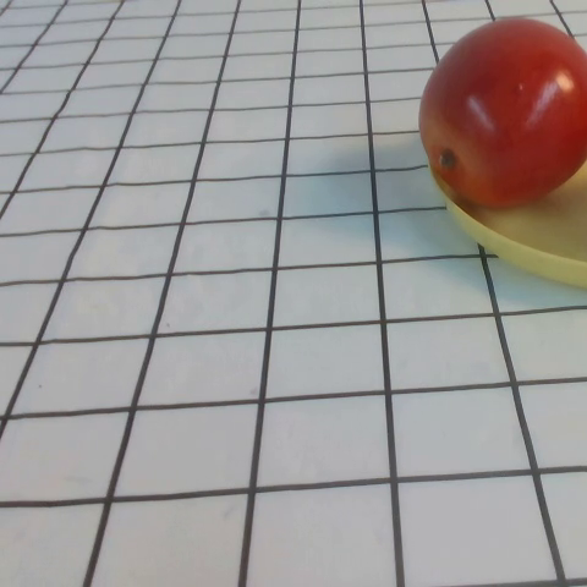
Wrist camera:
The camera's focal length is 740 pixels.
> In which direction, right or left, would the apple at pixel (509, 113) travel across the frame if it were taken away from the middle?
Right.
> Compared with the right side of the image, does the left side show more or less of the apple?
Less.
